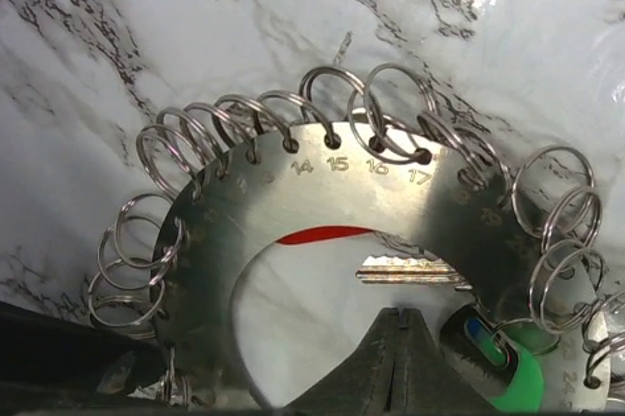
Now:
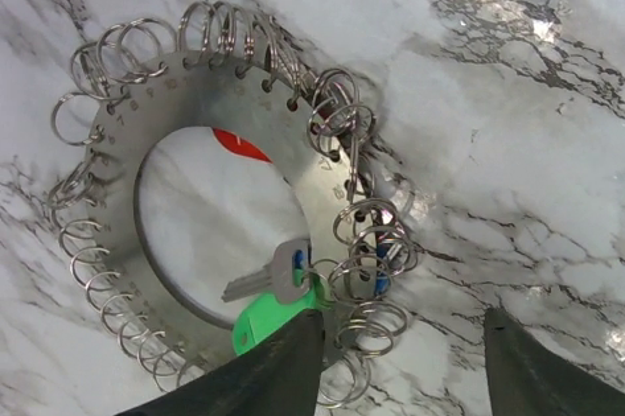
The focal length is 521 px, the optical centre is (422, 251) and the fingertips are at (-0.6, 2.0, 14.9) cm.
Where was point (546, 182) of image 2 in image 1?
out of view
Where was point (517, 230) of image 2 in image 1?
out of view
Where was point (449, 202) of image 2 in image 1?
out of view
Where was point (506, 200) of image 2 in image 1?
out of view
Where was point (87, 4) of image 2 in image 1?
[143, 49]
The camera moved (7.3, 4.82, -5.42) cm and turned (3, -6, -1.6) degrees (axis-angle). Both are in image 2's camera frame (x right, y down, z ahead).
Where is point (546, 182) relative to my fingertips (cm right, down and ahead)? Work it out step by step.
In image 1: out of view, so can't triangulate
Estimated depth ~ 17.2 cm
Right of the camera = (x - centre x) * depth / focal length = (546 - 422) * 17.2 / 521 = 4.1 cm
Down from the camera = (y - centre y) * depth / focal length = (182 - 251) * 17.2 / 521 = -2.3 cm
Offset = (right, down, depth) - fingertips = (4.1, -2.3, 17.2) - (-0.6, 2.0, 14.9) = (4.7, -4.3, 2.3) cm
Between the fingers? no
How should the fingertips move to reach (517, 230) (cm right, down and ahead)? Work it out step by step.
In image 1: out of view, so can't triangulate
Estimated depth ~ 18.0 cm
Right of the camera = (x - centre x) * depth / focal length = (517 - 422) * 18.0 / 521 = 3.3 cm
Down from the camera = (y - centre y) * depth / focal length = (230 - 251) * 18.0 / 521 = -0.7 cm
Offset = (right, down, depth) - fingertips = (3.3, -0.7, 18.0) - (-0.6, 2.0, 14.9) = (3.9, -2.7, 3.1) cm
Between the fingers? no
